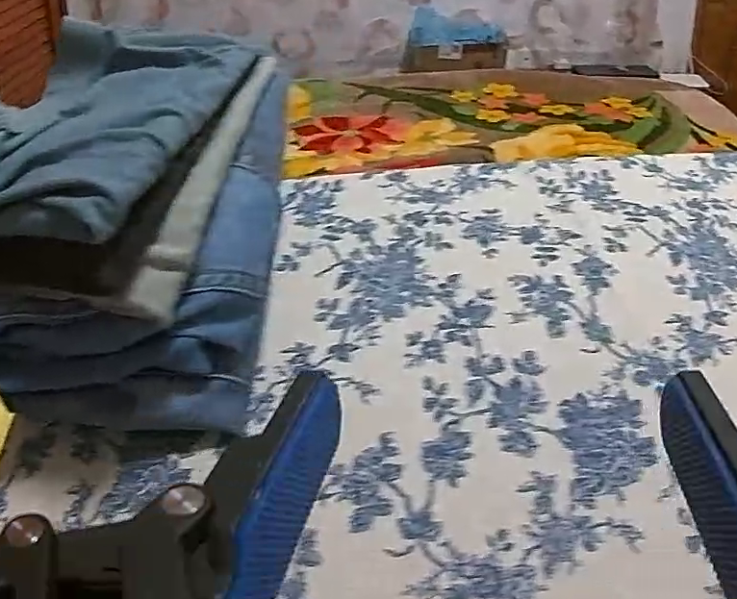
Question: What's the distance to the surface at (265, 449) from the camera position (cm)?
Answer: I'd say 9.4 centimeters.

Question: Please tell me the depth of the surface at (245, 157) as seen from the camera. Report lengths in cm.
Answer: I'd estimate 34.4 centimeters.

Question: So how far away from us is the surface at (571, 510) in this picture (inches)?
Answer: Close to 9.2 inches.

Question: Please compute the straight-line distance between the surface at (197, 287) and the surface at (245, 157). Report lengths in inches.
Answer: About 3.9 inches, straight-line.

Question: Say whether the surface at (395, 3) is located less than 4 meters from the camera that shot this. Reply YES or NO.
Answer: YES

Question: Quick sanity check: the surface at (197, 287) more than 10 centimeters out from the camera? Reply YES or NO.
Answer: YES

